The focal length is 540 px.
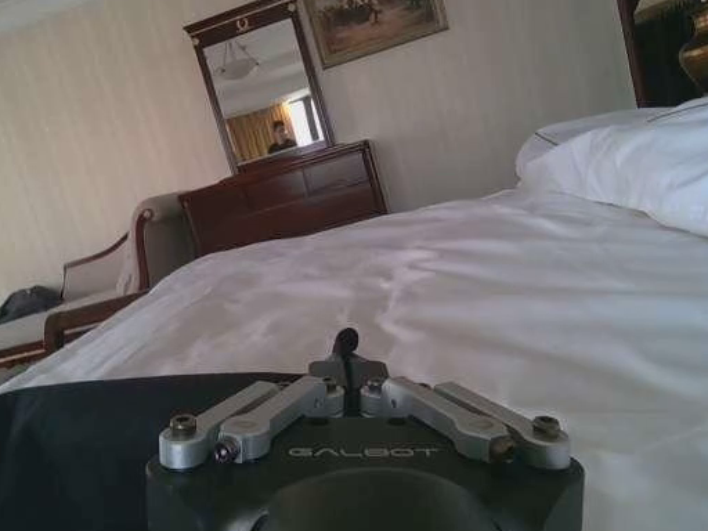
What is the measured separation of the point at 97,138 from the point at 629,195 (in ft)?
11.870

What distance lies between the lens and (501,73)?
10.806 ft

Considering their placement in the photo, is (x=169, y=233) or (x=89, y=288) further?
(x=89, y=288)

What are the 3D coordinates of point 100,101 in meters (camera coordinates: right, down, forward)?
(-1.722, -1.113, 3.525)

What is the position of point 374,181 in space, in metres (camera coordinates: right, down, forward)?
(0.110, -0.467, 3.023)

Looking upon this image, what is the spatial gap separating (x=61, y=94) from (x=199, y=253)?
1.582 m

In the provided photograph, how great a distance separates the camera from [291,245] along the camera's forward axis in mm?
1449

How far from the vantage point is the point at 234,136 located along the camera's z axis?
3457 mm

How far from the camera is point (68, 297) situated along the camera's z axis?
3708 mm

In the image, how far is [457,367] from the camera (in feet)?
1.558

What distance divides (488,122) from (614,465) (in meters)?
3.302

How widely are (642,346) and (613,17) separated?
339.9 centimetres

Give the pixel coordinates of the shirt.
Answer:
(33, 463)

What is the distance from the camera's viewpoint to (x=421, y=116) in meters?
3.387

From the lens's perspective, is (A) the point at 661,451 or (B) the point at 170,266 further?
(B) the point at 170,266

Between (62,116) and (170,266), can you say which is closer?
(170,266)

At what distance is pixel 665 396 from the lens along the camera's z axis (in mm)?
357

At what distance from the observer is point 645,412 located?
1.137 ft
